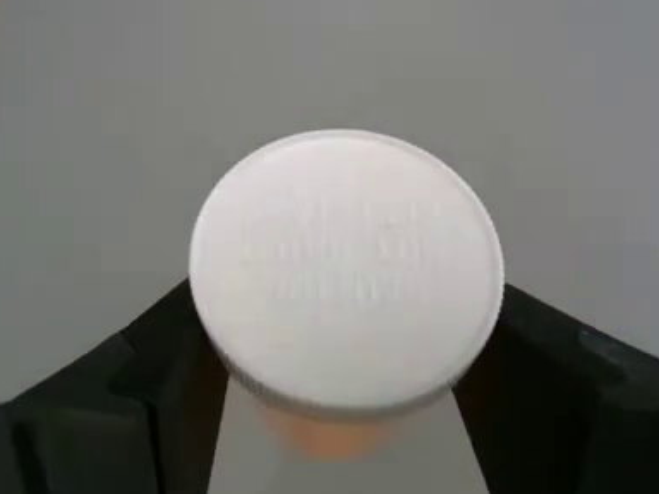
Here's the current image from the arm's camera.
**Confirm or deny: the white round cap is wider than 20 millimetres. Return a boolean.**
true

